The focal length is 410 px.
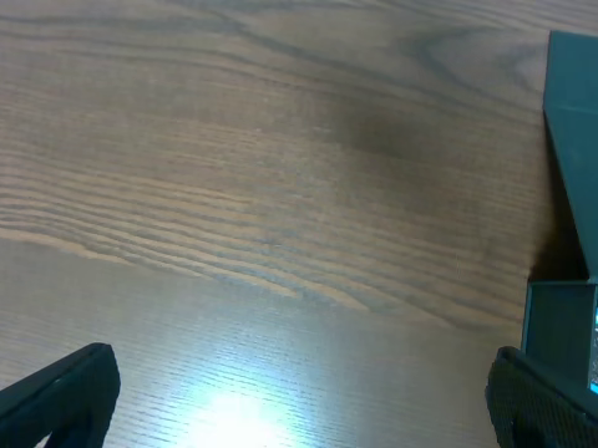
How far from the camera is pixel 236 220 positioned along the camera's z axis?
0.37 metres

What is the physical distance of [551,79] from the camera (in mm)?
379

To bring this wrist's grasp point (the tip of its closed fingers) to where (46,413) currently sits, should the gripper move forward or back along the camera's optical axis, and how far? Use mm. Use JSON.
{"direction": "back", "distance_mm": 25}

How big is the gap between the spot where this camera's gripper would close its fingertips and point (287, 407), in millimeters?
277

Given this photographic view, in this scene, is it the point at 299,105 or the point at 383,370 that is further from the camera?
the point at 299,105

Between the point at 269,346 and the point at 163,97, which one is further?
the point at 163,97

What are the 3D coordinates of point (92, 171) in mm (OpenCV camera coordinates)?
(-194, -50, 378)

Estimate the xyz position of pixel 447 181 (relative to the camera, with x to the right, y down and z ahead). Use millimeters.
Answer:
(135, -39, 368)

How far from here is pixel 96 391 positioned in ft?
0.28

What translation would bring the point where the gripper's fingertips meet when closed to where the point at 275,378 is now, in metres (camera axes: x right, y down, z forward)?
(-0.019, 0.100, 0.252)

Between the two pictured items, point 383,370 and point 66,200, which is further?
point 66,200

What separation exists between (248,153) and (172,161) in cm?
7.1

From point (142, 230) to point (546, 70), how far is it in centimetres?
40.7

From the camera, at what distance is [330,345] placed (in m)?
0.35

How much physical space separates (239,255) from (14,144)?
24.4 centimetres

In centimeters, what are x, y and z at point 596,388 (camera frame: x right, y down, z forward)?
(22.1, 12.3, 29.7)

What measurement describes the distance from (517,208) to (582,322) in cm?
11.7

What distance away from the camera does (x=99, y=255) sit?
36.6cm

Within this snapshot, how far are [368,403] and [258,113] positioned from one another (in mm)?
278

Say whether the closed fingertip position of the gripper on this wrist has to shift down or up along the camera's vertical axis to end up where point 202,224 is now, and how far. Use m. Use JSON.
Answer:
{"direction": "up", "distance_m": 0.033}

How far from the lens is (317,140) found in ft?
1.24

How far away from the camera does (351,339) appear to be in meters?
0.35

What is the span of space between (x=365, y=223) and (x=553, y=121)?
0.20m

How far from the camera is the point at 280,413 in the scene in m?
0.34

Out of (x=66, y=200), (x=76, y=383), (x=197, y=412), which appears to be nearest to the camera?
(x=76, y=383)

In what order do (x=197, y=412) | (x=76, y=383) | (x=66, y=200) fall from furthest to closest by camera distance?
(x=66, y=200), (x=197, y=412), (x=76, y=383)

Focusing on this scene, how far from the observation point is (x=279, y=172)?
0.37 m
